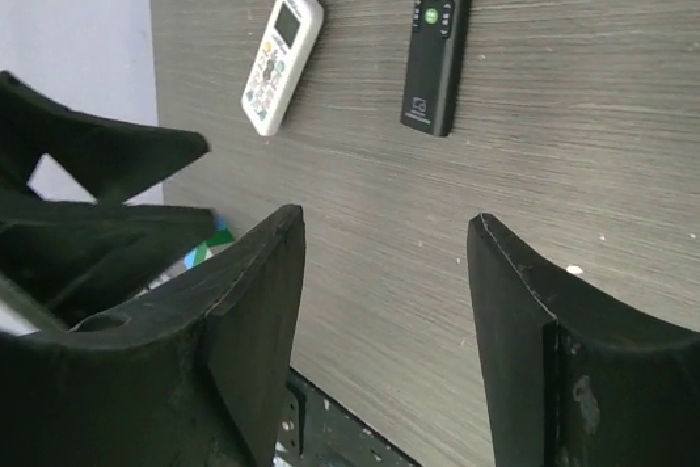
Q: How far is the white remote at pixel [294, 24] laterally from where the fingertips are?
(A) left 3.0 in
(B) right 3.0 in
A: (A) left 3.0 in
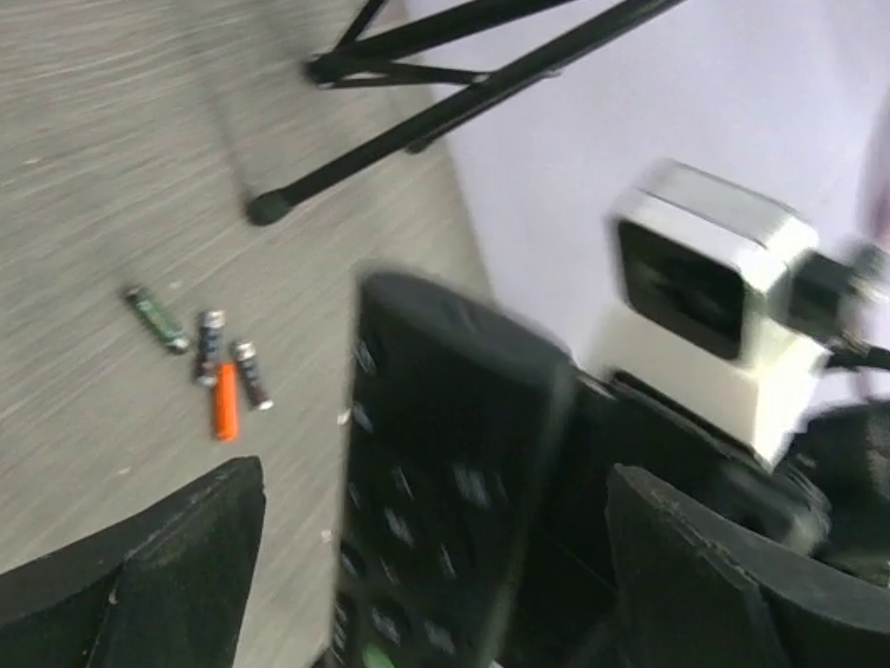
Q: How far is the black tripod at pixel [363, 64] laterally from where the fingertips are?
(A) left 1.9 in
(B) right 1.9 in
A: (A) left 1.9 in
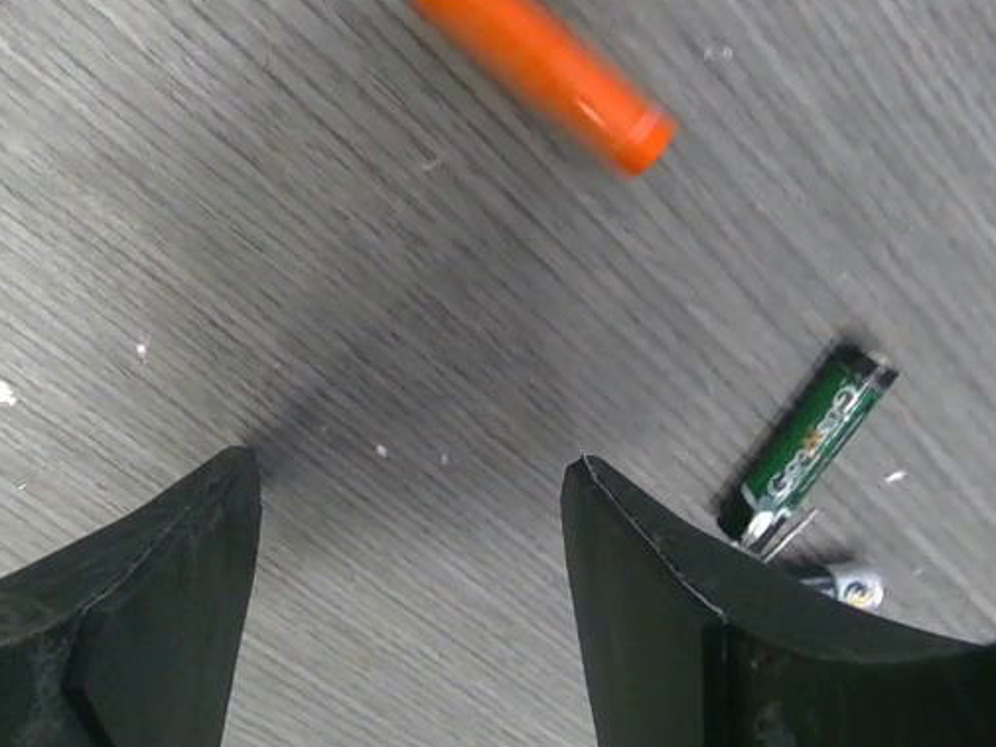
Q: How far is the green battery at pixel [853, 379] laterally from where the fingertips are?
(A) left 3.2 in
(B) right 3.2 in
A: (B) right 3.2 in
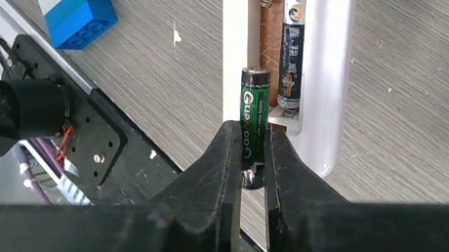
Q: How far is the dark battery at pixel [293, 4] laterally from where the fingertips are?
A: right 0.5 in
